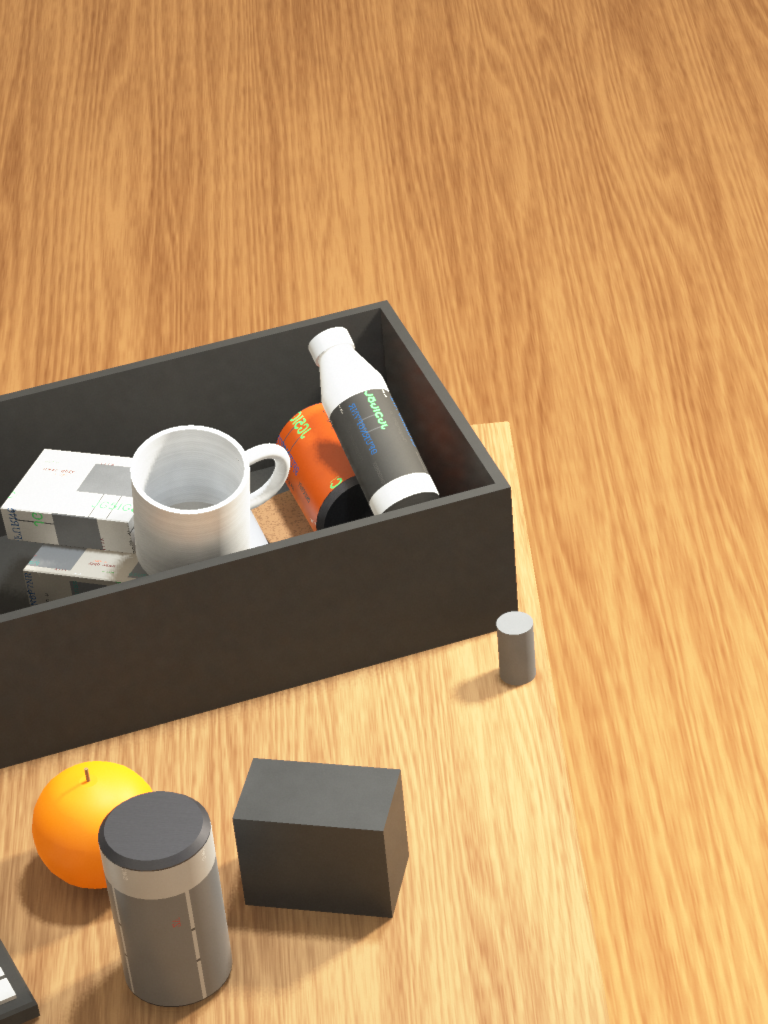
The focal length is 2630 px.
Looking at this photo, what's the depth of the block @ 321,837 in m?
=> 1.6
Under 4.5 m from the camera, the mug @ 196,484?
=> Yes
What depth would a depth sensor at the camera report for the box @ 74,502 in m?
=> 1.8
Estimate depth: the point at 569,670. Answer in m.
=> 2.7
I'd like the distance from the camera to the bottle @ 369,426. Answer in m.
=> 1.8
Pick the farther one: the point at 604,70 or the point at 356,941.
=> point at 604,70
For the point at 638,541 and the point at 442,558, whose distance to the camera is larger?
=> point at 638,541
